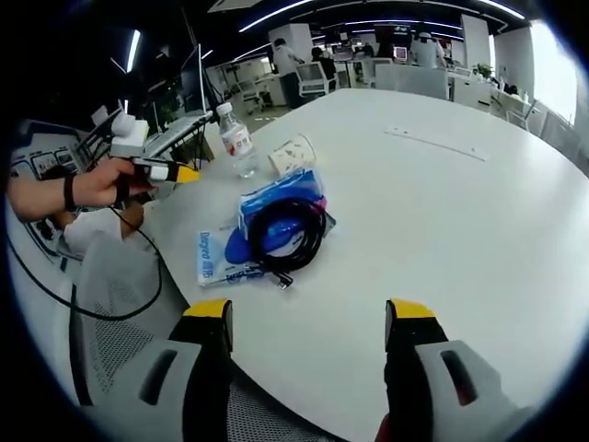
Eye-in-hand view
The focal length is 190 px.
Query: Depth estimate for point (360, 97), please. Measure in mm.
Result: Somewhere near 774 mm.
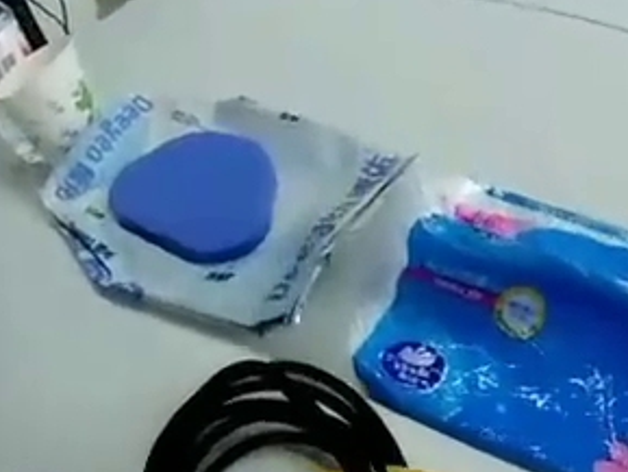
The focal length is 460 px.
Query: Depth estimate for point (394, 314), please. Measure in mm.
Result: Somewhere near 163 mm.
